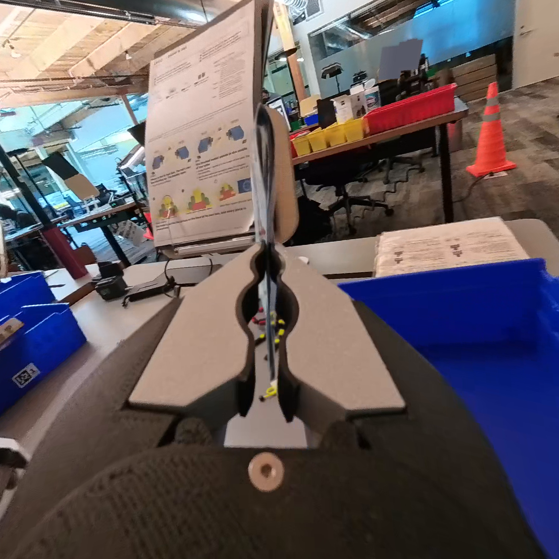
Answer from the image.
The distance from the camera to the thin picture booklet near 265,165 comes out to 13.8 centimeters.
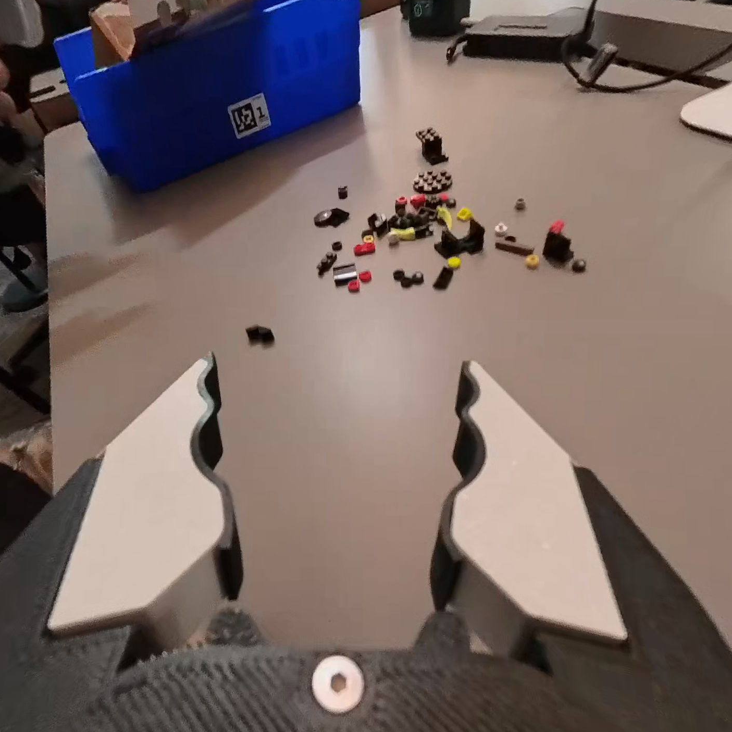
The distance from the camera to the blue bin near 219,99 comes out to 41.4 centimeters.
